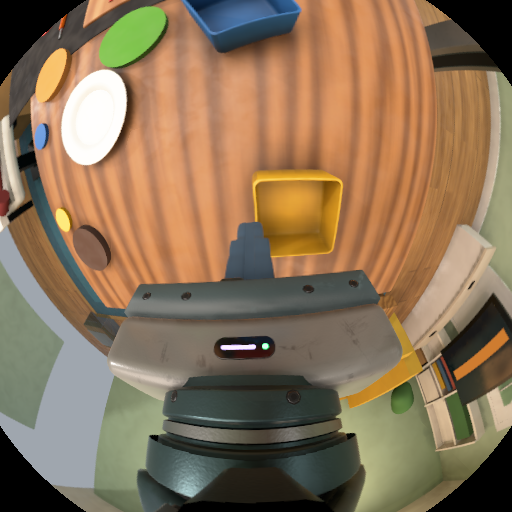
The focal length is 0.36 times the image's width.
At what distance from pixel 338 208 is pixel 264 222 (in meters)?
0.096

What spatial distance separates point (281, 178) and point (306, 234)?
10.4 cm

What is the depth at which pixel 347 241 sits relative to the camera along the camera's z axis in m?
0.258

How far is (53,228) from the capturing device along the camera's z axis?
0.918 metres

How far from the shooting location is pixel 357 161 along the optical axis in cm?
18.8

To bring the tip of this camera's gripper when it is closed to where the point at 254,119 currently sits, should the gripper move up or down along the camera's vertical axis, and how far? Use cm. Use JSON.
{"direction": "up", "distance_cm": 12.7}

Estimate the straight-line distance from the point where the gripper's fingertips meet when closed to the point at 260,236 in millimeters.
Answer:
29

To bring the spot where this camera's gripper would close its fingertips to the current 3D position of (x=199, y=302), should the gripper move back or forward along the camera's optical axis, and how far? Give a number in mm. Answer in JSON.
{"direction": "back", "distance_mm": 93}

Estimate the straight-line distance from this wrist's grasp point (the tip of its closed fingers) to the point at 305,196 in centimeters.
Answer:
9.9

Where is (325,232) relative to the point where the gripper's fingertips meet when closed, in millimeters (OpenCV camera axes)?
(92, -9, 58)

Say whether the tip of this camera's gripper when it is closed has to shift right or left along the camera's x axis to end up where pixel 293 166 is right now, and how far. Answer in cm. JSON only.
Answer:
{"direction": "right", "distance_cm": 4.8}

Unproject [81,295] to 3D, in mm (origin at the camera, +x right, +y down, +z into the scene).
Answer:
(-2004, 454, 1420)

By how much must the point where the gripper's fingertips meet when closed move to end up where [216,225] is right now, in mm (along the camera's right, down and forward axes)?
(-48, -19, 76)

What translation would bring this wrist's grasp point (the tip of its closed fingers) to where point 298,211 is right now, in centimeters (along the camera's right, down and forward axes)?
(5.9, -3.6, 6.4)

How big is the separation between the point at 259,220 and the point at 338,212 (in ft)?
0.324

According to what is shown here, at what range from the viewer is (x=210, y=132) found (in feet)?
0.555

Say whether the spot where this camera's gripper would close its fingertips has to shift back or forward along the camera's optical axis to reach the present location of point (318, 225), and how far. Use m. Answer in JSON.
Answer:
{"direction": "forward", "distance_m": 0.076}

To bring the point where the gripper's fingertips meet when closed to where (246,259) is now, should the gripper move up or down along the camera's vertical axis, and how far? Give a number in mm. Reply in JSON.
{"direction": "down", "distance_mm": 23}

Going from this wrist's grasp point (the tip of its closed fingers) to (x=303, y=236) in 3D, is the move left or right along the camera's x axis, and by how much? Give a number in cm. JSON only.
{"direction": "right", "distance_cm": 6.7}

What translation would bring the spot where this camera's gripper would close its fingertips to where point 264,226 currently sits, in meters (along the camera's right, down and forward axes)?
(0.016, -0.017, 0.076)
